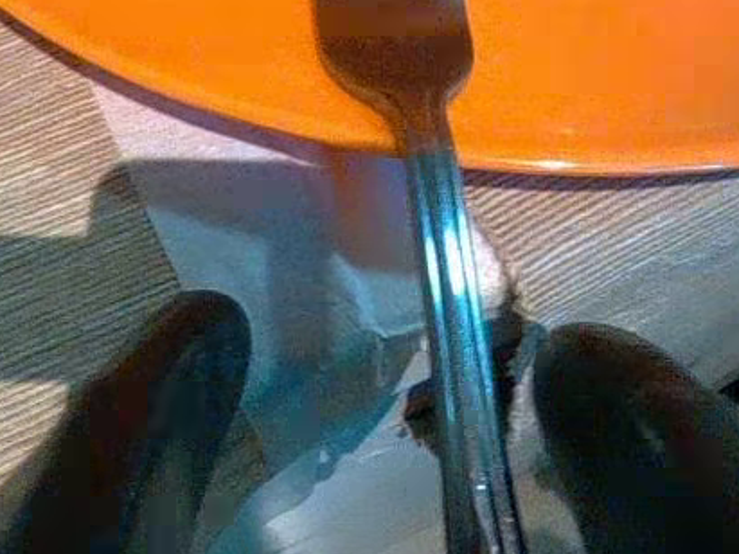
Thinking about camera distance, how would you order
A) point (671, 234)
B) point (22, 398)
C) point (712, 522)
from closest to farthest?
point (712, 522) → point (22, 398) → point (671, 234)

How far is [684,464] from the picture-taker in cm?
7.0

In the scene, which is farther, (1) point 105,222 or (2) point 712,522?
(1) point 105,222

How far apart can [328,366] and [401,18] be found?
6.0cm

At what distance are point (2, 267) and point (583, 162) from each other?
3.75 inches

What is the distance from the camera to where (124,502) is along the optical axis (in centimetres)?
6.3

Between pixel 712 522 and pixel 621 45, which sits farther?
pixel 621 45

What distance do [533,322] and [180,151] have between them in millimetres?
68

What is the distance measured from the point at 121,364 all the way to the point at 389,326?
0.047 metres

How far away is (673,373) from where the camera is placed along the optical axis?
0.087 meters

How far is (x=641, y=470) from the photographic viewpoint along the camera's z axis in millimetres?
77

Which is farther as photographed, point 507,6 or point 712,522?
point 507,6

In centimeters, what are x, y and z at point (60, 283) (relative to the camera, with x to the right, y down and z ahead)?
(-5.1, 0.1, 11.7)

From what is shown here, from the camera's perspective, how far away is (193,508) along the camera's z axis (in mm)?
86

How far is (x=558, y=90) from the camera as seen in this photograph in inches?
4.92

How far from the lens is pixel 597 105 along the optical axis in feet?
0.405

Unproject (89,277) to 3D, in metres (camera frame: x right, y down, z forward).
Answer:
(-0.046, 0.000, 0.118)

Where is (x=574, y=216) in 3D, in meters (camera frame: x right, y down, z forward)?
(0.034, -0.010, 0.125)

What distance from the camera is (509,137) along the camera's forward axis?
0.119 metres

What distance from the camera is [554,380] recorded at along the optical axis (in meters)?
0.106

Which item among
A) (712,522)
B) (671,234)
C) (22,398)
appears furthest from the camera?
(671,234)

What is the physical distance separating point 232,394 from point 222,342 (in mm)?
11
